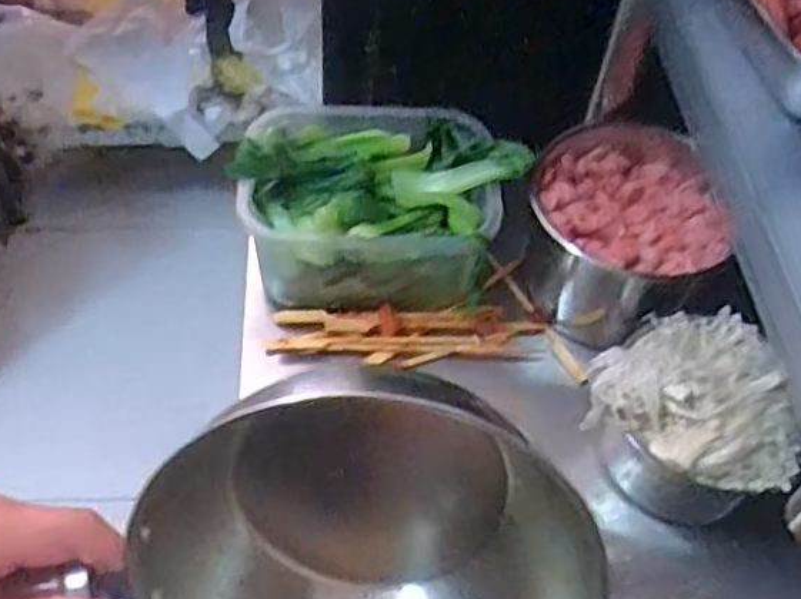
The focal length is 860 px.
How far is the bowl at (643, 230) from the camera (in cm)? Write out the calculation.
Edge pixels: (606, 122), (606, 349)
True size: about 17.5 cm
Size in the image = 349 - 122 = 227 px
Distance from the camera = focal length * true size / size in the image = 860 * 17.5 / 227 = 66.3 cm
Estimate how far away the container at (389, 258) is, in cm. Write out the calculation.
Edge pixels: (235, 207), (503, 207)
True size: about 20.6 cm
Size in the image = 503 - 235 = 268 px
Distance from the camera = focal length * true size / size in the image = 860 * 20.6 / 268 = 66.1 cm
